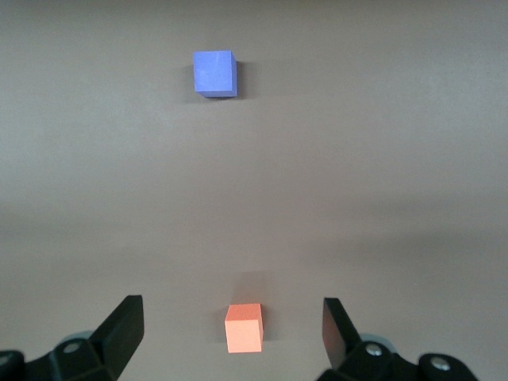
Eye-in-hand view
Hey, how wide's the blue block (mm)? Around 64 millimetres across.
